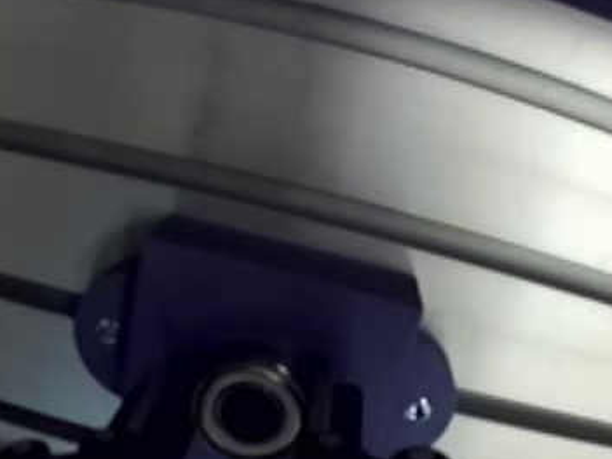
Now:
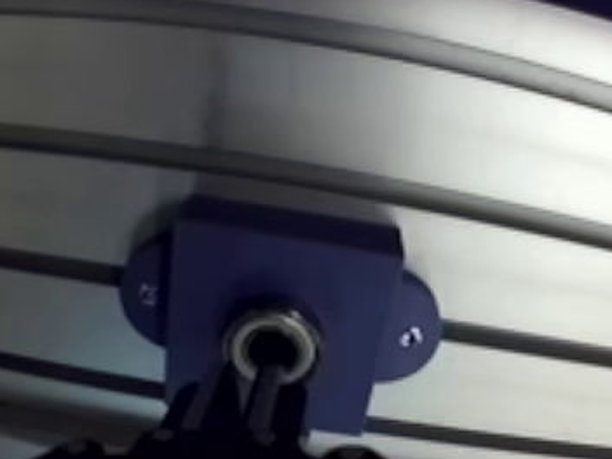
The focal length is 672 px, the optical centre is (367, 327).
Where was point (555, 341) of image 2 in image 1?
[579, 419]
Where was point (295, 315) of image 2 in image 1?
[282, 370]
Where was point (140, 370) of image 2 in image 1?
[90, 418]
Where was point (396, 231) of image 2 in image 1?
[412, 279]
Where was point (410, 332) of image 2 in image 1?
[418, 403]
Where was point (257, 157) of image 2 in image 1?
[251, 177]
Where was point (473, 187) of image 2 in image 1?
[505, 232]
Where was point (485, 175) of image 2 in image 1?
[520, 219]
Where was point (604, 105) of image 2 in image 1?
out of view
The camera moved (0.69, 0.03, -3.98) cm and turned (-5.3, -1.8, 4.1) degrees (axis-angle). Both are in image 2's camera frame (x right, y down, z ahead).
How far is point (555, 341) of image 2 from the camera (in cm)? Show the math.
Same point in image 1: (579, 419)
Lens distortion: too large to triangulate
Estimated depth ≈ 26.4 cm
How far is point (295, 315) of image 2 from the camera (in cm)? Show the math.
Same point in image 1: (282, 370)
Lens distortion: small
Corrected for the turn = (282, 370) rotated by (5.3, 1.8, -4.1) degrees = (305, 313)
Parallax in x = 305 - 295 = 10 px
Pixels from centre = 305 - 367 = -62 px
Depth = (focal length × move right - pixels from centre × move ahead) / parallax = (672 × 0.69 - (-62) × (-3.98)) / 10 = (463.68 - 246.76) / 10 = 216.92 / 10 = 21.7 cm
